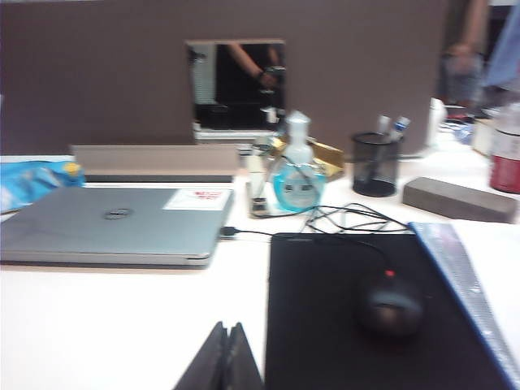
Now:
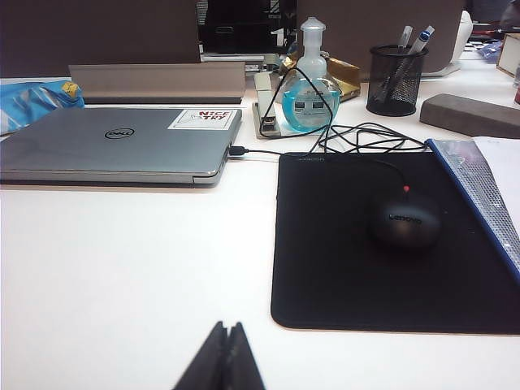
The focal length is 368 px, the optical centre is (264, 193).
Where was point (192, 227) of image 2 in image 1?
[185, 311]
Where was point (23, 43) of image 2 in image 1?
[29, 123]
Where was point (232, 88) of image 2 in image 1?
[226, 167]
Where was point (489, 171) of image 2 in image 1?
[468, 256]
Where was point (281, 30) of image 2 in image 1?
[273, 108]
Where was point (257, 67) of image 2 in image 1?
[249, 146]
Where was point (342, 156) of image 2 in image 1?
[330, 237]
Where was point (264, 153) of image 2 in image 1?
[255, 234]
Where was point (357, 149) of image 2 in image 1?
[344, 231]
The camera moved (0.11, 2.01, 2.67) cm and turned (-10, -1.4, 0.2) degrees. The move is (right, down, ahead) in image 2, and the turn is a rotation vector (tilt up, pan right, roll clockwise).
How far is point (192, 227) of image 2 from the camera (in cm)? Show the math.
Match in image 1: (185, 311)
Lens distortion: small
Corrected for the turn = (185, 311) rotated by (10, 1.4, -0.2) degrees = (198, 243)
Shift in y = 243 − 227 = 16 px
Pixels from centre = 243 − 193 = 50 px
Depth = (focal length × move down − pixels from centre × move ahead) / shift = (368 × 2.01 − 50 × 2.67) / 16 = (739.68 − 133.5) / 16 = 606.18 / 16 = 37.9 cm
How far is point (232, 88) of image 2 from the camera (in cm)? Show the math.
Match in image 1: (226, 167)
Lens distortion: small
Corrected for the turn = (226, 167) rotated by (10, 1.4, -0.2) degrees = (234, 101)
Shift in y = 101 − 88 = 13 px
Pixels from centre = 101 − 193 = -92 px
Depth = (focal length × move down − pixels from centre × move ahead) / shift = (368 × 2.01 − (-92) × 2.67) / 13 = (739.68 − (-245.64)) / 13 = 985.32 / 13 = 75.8 cm
